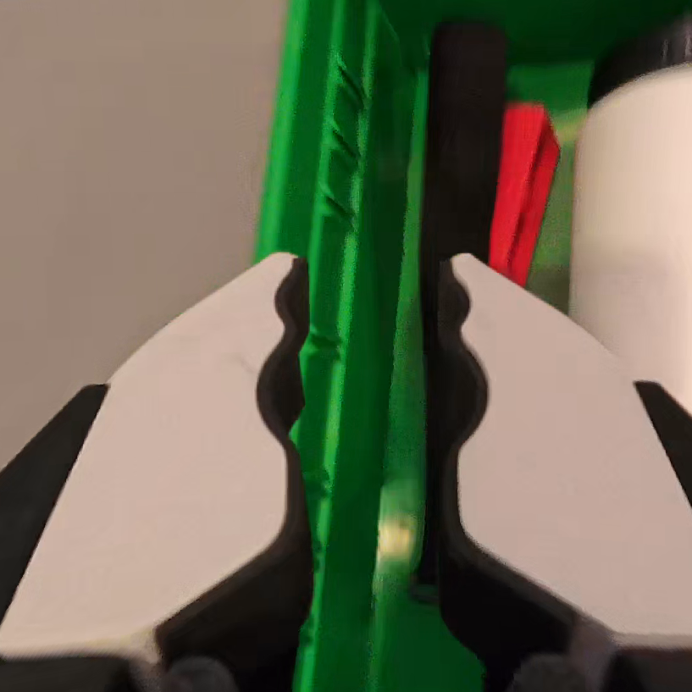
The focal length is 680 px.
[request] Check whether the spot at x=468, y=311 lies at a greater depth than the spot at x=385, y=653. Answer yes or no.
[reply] no
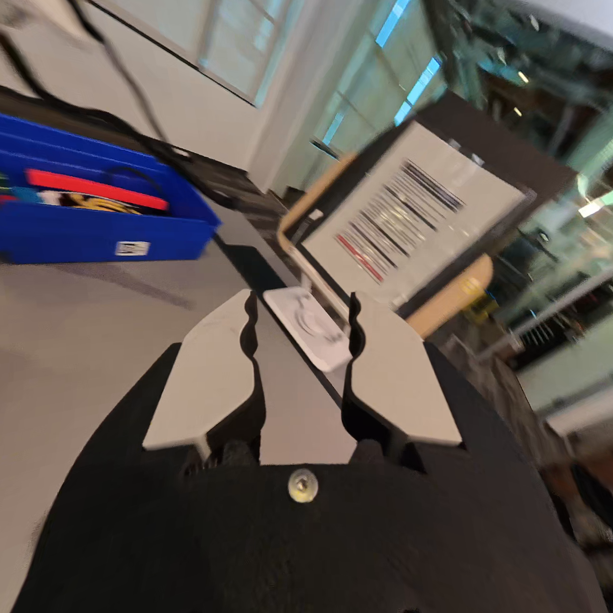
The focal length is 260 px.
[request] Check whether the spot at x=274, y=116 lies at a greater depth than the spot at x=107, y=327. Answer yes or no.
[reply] yes
